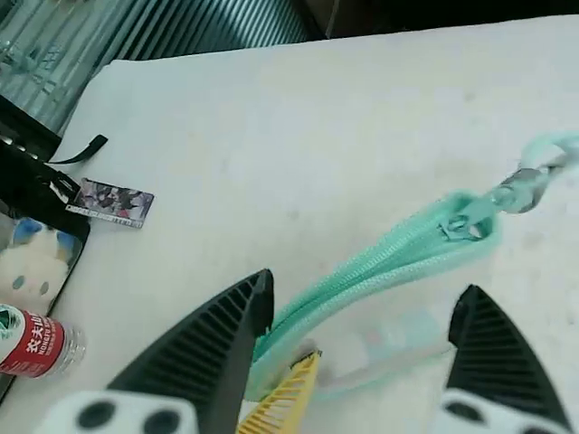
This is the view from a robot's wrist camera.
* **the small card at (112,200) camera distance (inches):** 22
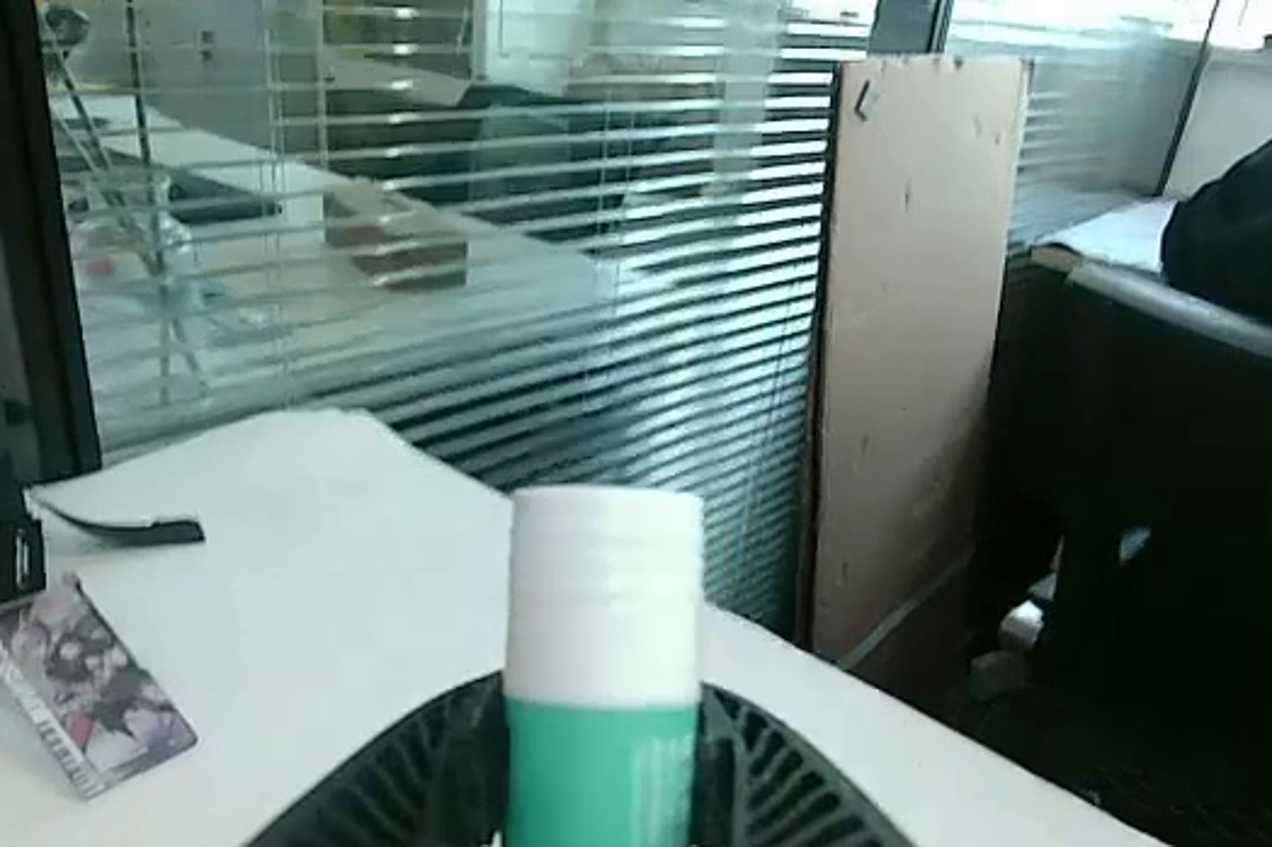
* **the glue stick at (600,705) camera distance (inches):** 5
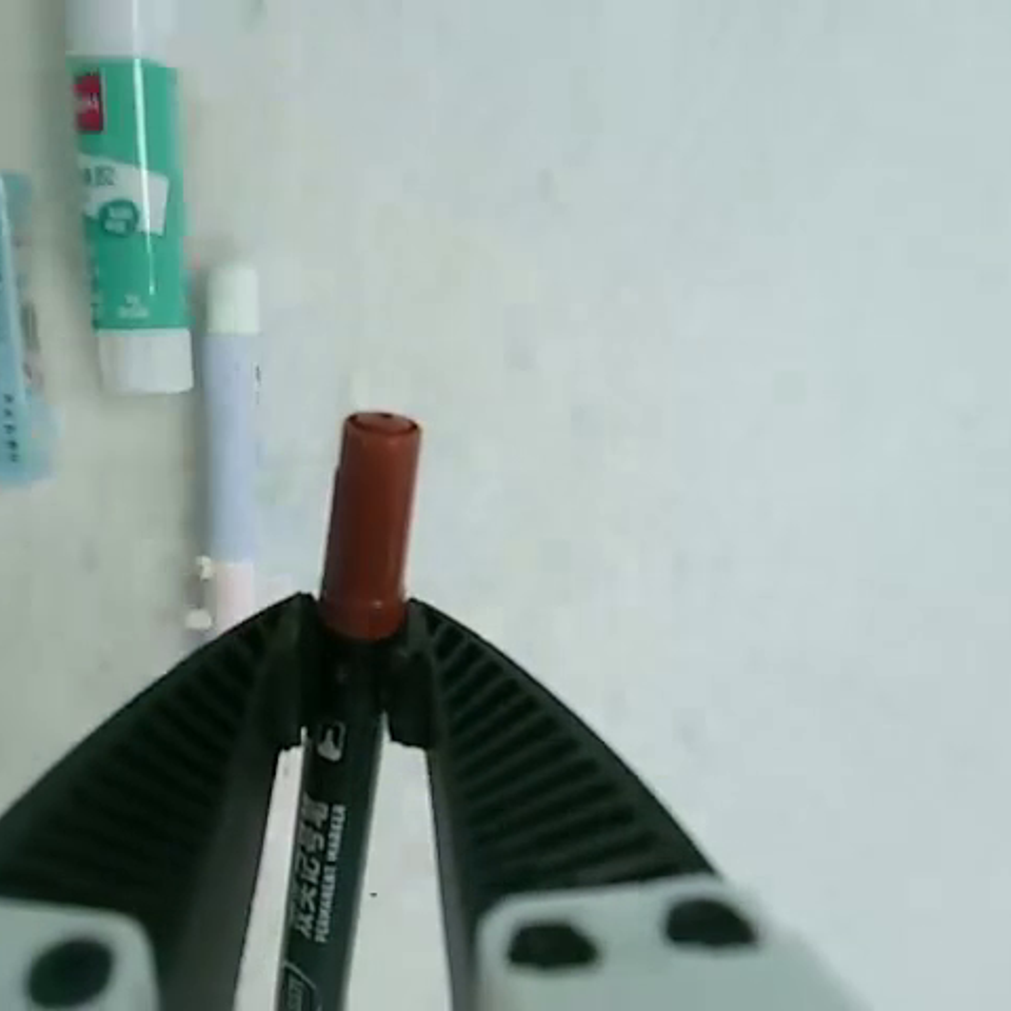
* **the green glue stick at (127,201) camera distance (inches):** 8
